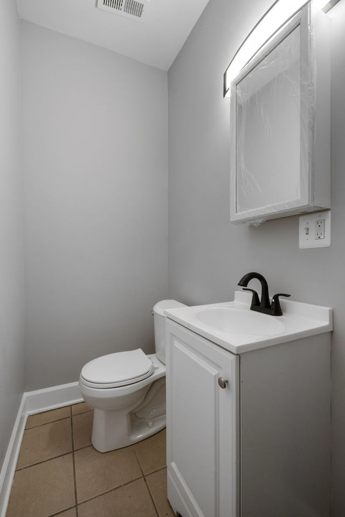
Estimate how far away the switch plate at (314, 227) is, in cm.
90.2
